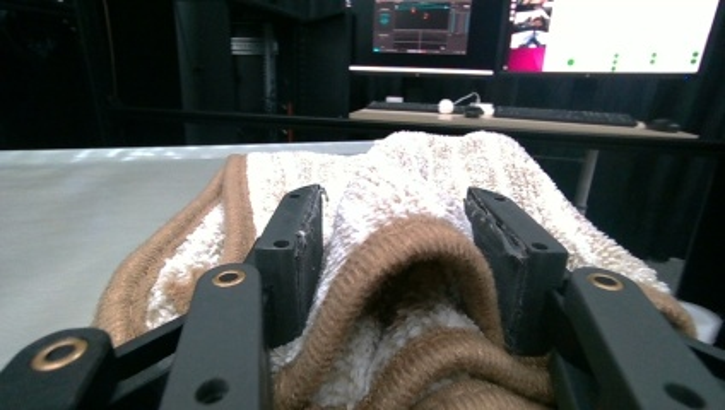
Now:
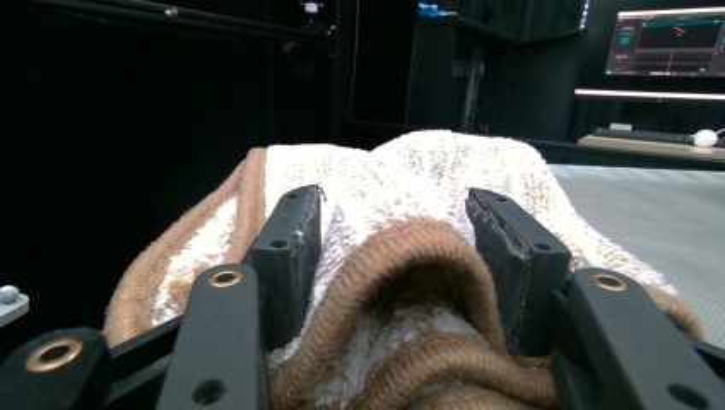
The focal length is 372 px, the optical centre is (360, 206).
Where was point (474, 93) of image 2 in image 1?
[272, 71]
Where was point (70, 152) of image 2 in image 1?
out of view
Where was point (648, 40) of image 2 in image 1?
[401, 21]
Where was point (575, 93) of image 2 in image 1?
[349, 69]
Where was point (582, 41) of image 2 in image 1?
[349, 20]
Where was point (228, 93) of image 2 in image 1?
out of view
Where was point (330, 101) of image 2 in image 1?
[86, 86]
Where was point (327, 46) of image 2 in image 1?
[64, 18]
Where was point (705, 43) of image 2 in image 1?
[441, 25]
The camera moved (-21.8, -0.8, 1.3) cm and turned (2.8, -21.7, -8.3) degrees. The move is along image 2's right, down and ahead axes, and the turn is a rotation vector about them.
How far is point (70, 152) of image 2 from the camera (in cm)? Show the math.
In image 1: out of view, so can't triangulate
Depth ≈ 91.1 cm
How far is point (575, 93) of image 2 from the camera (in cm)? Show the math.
In image 1: (349, 69)
Lens distortion: small
Corrected for the turn = (349, 69) rotated by (-2.8, 21.7, 8.3) degrees = (514, 91)
Disparity in x = 514 - 575 = -61 px
Pixels from centre = 514 - 360 = 154 px
Depth = (focal length * move right - pixels from centre * move ahead) / disparity = (372 * (-21.8) - 154 * 1.3) / (-61) = (-8109.6 - 200.2) / (-61) = -8309.8 / (-61) = 136.2 cm
